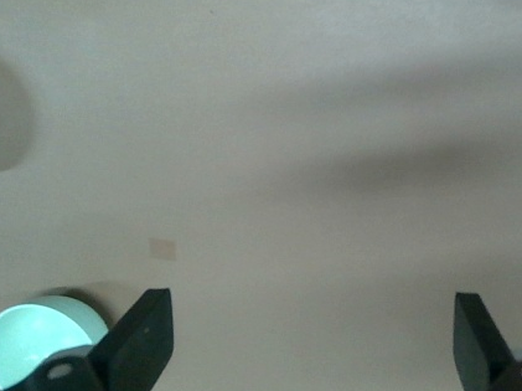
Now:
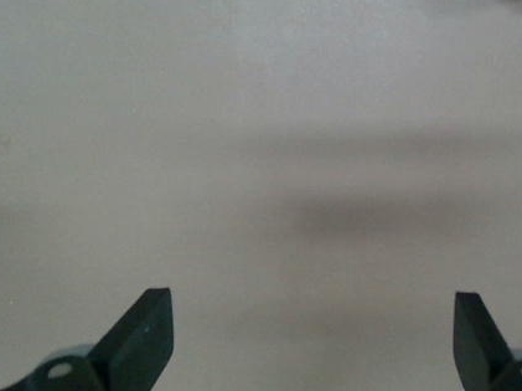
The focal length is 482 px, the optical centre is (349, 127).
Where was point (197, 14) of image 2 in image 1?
[352, 84]
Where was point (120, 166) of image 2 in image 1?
[291, 257]
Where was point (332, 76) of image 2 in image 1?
[517, 129]
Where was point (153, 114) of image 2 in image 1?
[318, 199]
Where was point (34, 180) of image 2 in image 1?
[205, 281]
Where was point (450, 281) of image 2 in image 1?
out of view
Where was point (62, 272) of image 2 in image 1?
[247, 368]
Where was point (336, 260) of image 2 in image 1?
out of view
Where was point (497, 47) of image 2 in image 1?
out of view
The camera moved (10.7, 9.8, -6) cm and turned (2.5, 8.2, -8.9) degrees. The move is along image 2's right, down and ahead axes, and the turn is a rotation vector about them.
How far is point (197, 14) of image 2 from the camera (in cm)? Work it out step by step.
In image 1: (352, 84)
Lens distortion: small
With the camera's turn undone = (352, 84) rotated by (-2.5, -8.2, 8.9) degrees = (288, 100)
Disparity in x = 288 − 197 = 91 px
Pixels from centre = 288 − 349 = -61 px
Depth = (focal length × move right − pixels from centre × move ahead) / disparity = (482 × 10.7 − (-61) × (-6)) / 91 = (5157.4 − 366) / 91 = 4791.4 / 91 = 52.7 cm
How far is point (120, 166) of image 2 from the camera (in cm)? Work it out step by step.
In image 1: (291, 257)
Lens distortion: small
With the camera's turn undone = (291, 257) rotated by (-2.5, -8.2, 8.9) degrees = (196, 268)
Disparity in y = 268 − 166 = 102 px
Pixels from centre = 268 − 127 = 141 px
Depth = (focal length × move down − pixels from centre × move ahead) / disparity = (482 × 9.8 − 141 × (-6)) / 102 = (4723.6 − (-846)) / 102 = 5569.6 / 102 = 54.6 cm
